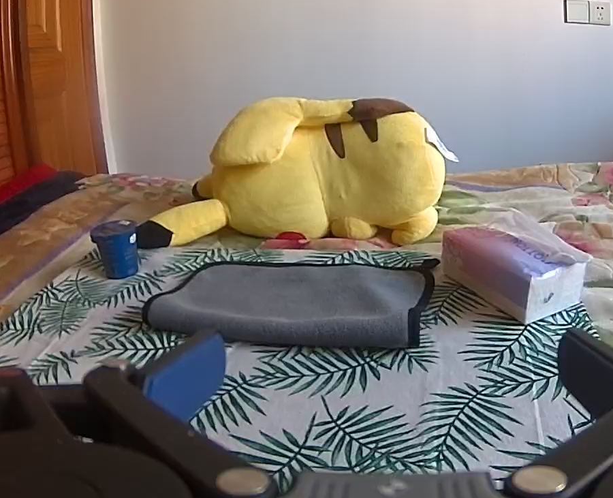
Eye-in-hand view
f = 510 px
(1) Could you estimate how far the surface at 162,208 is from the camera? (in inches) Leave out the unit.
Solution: 39.2
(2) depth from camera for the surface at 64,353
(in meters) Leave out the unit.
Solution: 0.493
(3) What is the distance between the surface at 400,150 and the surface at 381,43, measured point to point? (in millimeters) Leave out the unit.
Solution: 1068
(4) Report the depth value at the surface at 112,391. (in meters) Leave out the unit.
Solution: 0.082
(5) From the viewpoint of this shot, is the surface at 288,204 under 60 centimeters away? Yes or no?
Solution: No
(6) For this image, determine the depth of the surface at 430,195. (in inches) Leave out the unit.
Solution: 29.8
